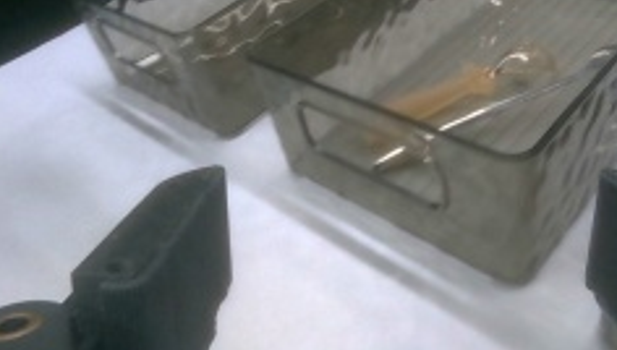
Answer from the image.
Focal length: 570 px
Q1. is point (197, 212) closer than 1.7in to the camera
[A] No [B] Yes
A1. [A]

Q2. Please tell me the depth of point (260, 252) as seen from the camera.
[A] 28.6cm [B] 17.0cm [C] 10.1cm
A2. [A]

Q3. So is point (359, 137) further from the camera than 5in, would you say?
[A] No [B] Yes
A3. [B]

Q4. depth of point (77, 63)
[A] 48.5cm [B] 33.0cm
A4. [A]

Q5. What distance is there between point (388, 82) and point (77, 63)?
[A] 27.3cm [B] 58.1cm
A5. [A]

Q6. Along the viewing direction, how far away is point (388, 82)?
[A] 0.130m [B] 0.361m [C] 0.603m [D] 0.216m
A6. [B]

